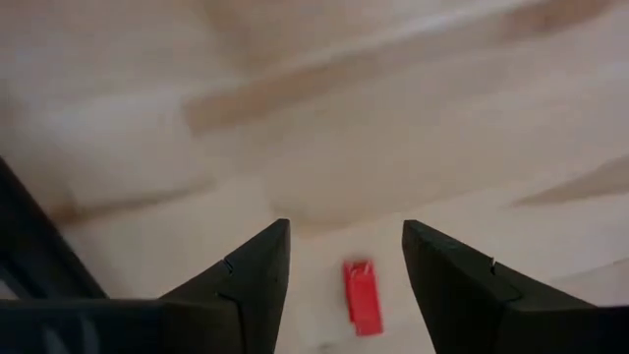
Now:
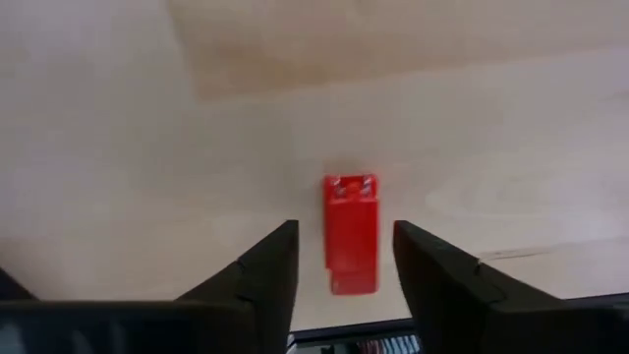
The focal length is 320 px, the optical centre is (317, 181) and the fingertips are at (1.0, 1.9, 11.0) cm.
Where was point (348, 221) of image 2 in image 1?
[359, 289]
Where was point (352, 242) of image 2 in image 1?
[364, 302]
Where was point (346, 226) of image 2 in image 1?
[359, 292]
